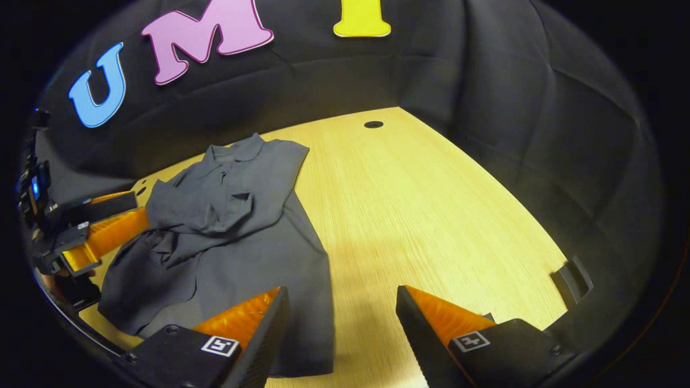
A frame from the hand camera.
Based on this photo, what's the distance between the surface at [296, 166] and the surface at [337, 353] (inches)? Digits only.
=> 14.9
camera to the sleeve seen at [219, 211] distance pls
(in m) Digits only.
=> 0.344
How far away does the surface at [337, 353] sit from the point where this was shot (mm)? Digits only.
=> 160
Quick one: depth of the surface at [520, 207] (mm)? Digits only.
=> 258
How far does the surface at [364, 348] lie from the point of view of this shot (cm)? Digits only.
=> 16.2
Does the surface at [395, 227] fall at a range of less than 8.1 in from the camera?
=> no
